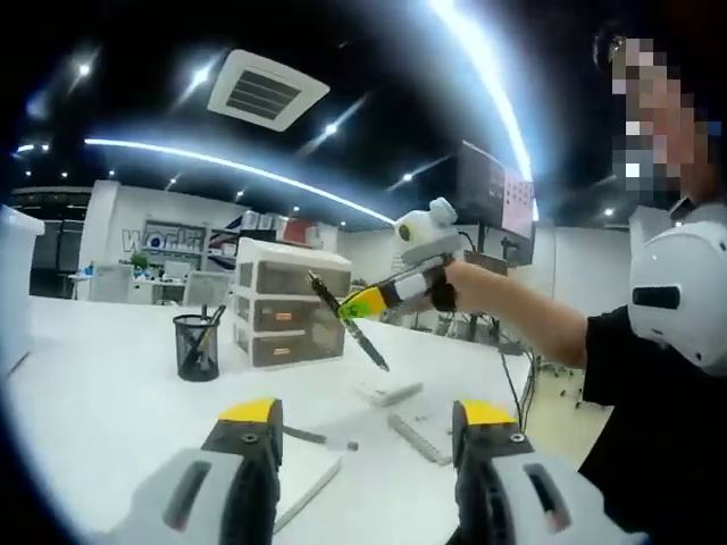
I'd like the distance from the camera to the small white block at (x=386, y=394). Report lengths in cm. Maybe 35.6 cm.
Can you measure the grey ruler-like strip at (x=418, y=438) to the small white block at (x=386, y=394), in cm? Around 12.3 cm, point to point.
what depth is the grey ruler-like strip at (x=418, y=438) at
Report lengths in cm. Maybe 23.7 cm.
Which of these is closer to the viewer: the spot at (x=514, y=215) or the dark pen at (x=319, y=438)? The dark pen at (x=319, y=438).
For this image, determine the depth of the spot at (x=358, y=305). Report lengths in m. The spot at (x=358, y=305) sits about 0.242 m away.
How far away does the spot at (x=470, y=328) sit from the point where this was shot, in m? Somewhere near 1.092 m.
